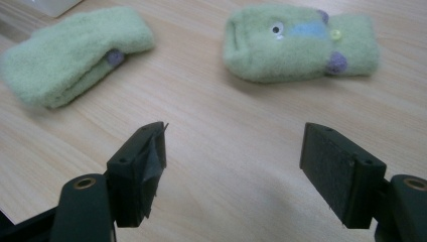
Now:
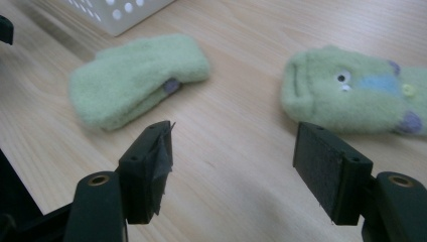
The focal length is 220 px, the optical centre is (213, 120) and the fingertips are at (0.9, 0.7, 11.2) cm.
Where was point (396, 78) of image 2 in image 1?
[323, 23]
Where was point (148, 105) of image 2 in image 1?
[92, 78]
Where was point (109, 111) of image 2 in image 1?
[48, 86]
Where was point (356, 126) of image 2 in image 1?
[290, 71]
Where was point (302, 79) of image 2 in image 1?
[240, 34]
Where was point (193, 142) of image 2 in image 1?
[142, 108]
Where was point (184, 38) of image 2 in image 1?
[125, 10]
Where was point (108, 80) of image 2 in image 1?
[44, 56]
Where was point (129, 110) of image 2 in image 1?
[71, 84]
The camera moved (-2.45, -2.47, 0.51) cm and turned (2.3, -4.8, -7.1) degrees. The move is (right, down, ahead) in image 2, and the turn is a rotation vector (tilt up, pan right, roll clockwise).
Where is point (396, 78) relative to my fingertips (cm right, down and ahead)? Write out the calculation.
Same point in image 1: (323, 23)
Lens distortion: small
With the camera's turn undone = (323, 23) rotated by (-2.3, 4.8, 7.1) degrees = (356, 45)
Disparity in x = 356 - 396 = -40 px
Pixels from centre = 356 - 213 = 143 px
Depth = (focal length * move right - pixels from centre * move ahead) / disparity = (220 * (-2.45) - 143 * 0.51) / (-40) = (-539 - 72.93) / (-40) = -611.93 / (-40) = 15.3 cm
Right of the camera ~ 12.9 cm
Down from the camera ~ -3.0 cm
Offset = (right, down, depth) - fingertips = (12.9, -3.0, 15.3) - (0.9, 0.7, 11.2) = (12.0, -3.7, 4.1) cm
Would the fingertips close on that exact spot? no
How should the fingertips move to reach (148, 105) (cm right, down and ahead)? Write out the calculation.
Same point in image 1: (92, 78)
Lens distortion: small
With the camera's turn undone = (92, 78) rotated by (-2.3, 4.8, 7.1) degrees = (121, 76)
Disparity in y = 76 - 105 = -29 px
Pixels from centre = 76 - 120 = -44 px
Depth = (focal length * move down - pixels from centre * move ahead) / disparity = (220 * (-2.47) - (-44) * 0.51) / (-29) = (-543.4 - (-22.44)) / (-29) = -520.96 / (-29) = 18.0 cm
Right of the camera = (x - centre x) * depth / focal length = (148 - 213) * 18.0 / 220 = -5.3 cm
Down from the camera = (y - centre y) * depth / focal length = (105 - 120) * 18.0 / 220 = -1.2 cm
Offset = (right, down, depth) - fingertips = (-5.3, -1.2, 18.0) - (0.9, 0.7, 11.2) = (-6.2, -1.9, 6.8) cm
Would the fingertips close on that exact spot? no
